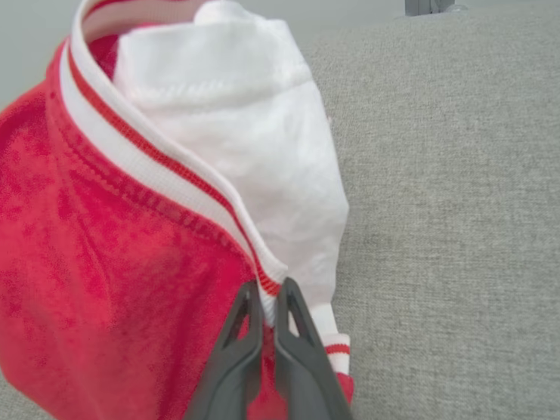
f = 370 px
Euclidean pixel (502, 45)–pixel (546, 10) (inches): 2
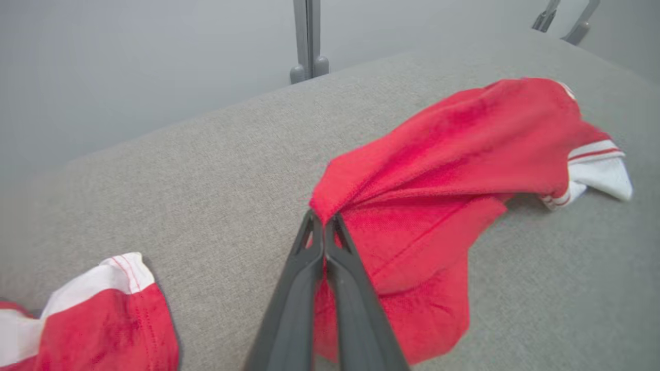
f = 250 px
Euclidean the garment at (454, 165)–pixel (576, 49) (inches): 22
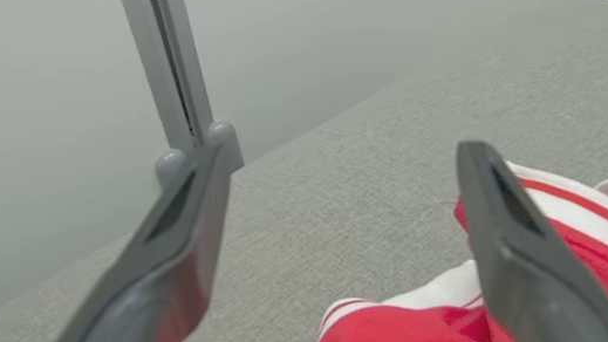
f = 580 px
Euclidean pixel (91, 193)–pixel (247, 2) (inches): 11
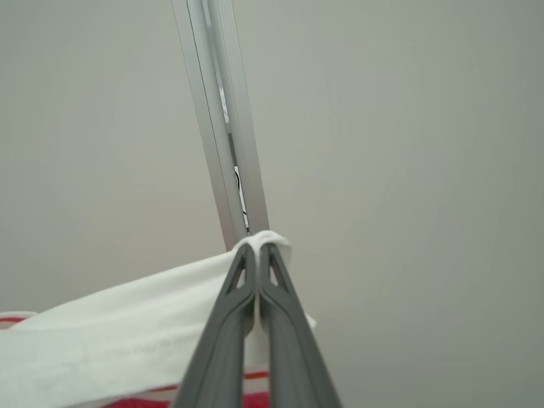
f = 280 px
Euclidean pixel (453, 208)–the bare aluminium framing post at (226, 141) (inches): 13
